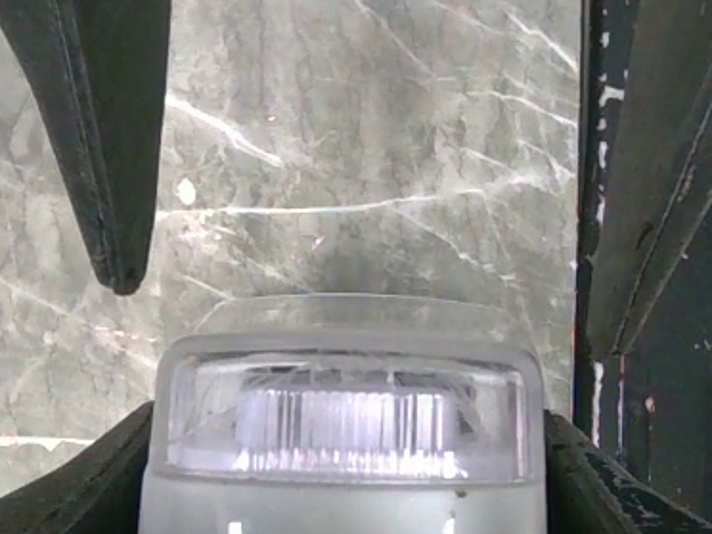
Say the depth of pixel column 41, row 399. Give it in centimetres. Tell me briefly.
It's roughly 26.7 cm from the lens.
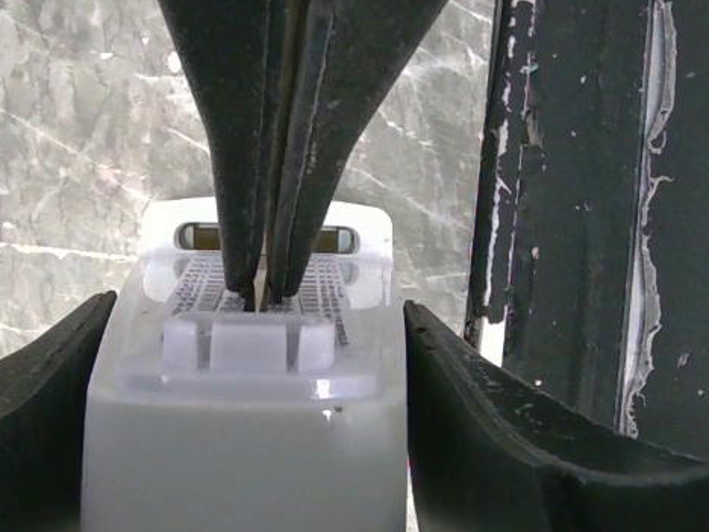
Say the depth of pixel column 258, row 359. Give it in centimetres. Tell me briefly.
It's roughly 7.8 cm from the lens.
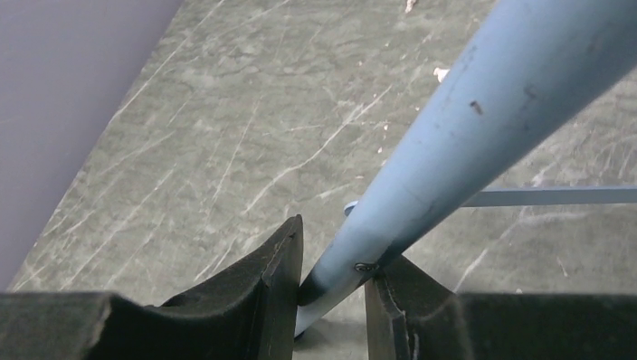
Say the depth of pixel column 357, row 173. Give it in centimetres. Tell me briefly.
It's roughly 24.2 cm from the lens.
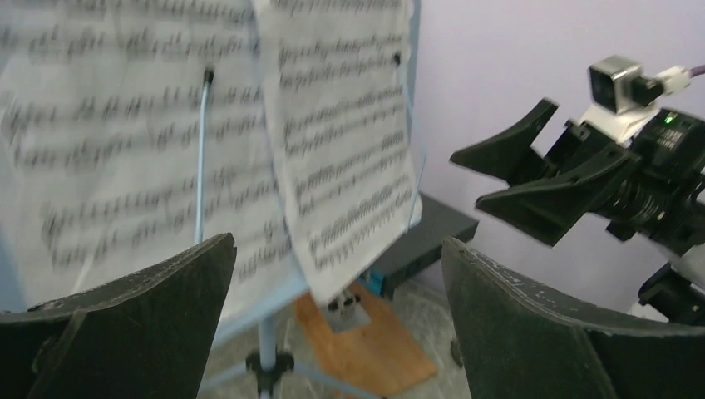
Say the depth of pixel column 677, row 292. Give it in centimetres. Tell me briefly.
It's roughly 53.8 cm from the lens.
